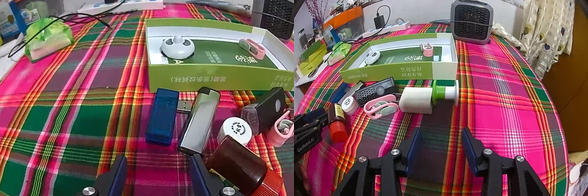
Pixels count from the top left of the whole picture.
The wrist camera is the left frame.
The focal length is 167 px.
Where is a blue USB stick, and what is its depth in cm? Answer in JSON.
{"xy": [162, 116], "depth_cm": 13.6}
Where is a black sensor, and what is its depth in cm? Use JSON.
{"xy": [264, 108], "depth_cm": 12.9}
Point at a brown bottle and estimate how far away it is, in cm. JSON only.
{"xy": [239, 167], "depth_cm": 9.0}
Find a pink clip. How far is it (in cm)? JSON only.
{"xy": [283, 129], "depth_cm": 13.1}
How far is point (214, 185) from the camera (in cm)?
8.1
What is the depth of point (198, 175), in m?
0.09
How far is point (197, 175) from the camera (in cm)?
9.5
